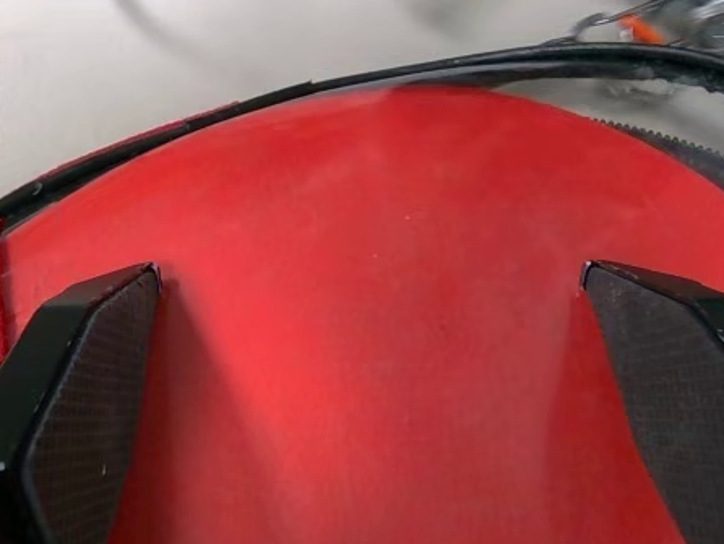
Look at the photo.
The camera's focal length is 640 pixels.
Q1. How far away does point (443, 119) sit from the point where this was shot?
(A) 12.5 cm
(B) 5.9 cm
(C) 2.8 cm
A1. A

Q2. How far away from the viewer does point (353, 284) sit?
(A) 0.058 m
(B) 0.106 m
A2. B

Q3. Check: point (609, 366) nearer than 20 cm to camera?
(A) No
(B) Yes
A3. B

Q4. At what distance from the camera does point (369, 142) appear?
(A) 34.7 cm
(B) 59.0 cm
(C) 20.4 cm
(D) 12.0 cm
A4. D

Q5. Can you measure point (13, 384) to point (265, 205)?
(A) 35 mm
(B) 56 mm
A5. B

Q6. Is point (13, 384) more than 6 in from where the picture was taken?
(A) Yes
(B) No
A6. B

